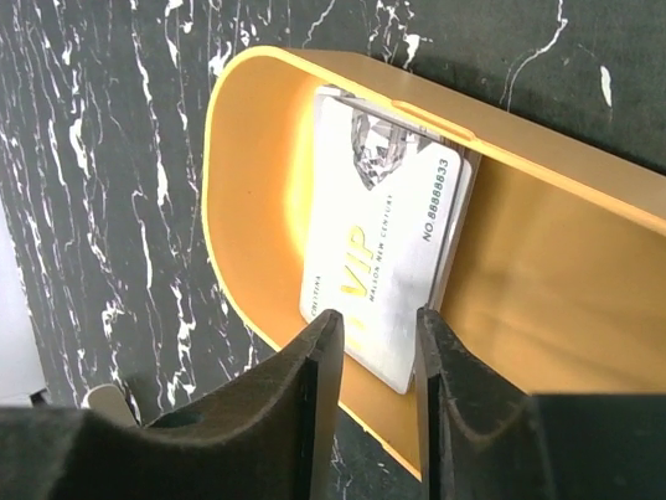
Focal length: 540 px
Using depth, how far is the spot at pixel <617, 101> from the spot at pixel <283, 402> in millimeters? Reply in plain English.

Straight line: 113 mm.

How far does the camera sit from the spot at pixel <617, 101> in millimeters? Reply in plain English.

131 mm from the camera.

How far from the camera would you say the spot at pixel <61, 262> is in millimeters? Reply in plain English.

The depth is 525 mm.

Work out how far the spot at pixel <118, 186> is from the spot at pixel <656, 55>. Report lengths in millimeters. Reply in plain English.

Straight line: 345 mm.

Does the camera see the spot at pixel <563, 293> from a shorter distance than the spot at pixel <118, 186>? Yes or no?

Yes

